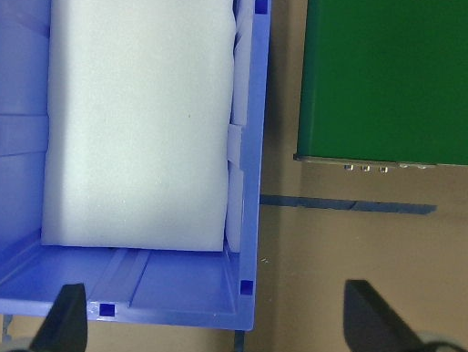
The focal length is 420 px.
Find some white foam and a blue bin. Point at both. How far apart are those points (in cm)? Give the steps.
White foam: at (141, 62), depth ≈ 37.9 cm
Blue bin: at (171, 287), depth ≈ 32.1 cm
Difference in the image plane ≈ 18.4 cm
Depth difference = 37.9 − 32.1 = 5.8 cm
Distance = √(difference in the image plane² + depth difference²) = √(18.4² + 5.8²) = 19.3 cm
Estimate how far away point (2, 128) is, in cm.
30.4
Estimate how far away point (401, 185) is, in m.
0.404
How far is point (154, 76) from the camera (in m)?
0.379
